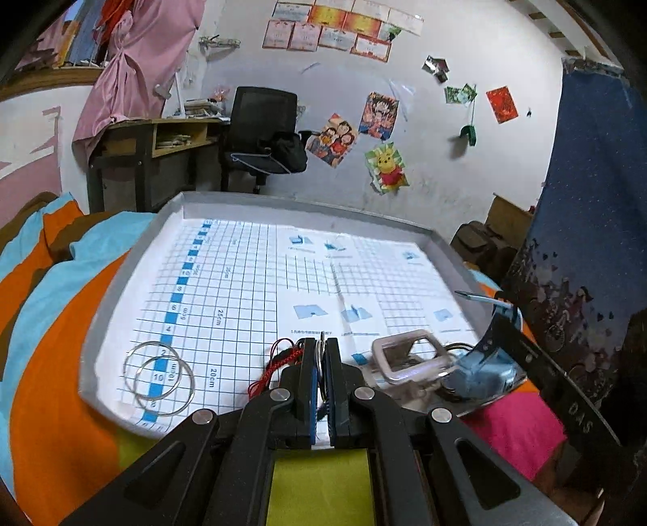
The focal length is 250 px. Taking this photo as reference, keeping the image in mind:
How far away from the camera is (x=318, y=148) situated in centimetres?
168.3

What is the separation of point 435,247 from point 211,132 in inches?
56.77

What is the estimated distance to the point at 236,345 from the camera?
16.0cm

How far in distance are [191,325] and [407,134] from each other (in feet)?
6.611

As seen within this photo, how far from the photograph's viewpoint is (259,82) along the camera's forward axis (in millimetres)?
1357

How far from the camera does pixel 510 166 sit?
165.6 cm

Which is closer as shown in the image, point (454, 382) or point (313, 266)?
point (454, 382)

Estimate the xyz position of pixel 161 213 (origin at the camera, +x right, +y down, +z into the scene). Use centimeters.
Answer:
(-16.0, -6.9, 20.8)

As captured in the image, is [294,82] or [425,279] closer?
[425,279]

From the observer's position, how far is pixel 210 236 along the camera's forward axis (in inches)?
9.47

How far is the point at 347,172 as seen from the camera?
179.2cm

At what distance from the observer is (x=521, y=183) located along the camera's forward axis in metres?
1.730

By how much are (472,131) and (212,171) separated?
210.9 centimetres

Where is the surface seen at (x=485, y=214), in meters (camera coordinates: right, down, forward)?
(1.596, -0.645, 1.942)

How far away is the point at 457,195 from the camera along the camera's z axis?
1.865 m

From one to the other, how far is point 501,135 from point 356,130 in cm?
138.5

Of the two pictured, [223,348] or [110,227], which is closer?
[223,348]
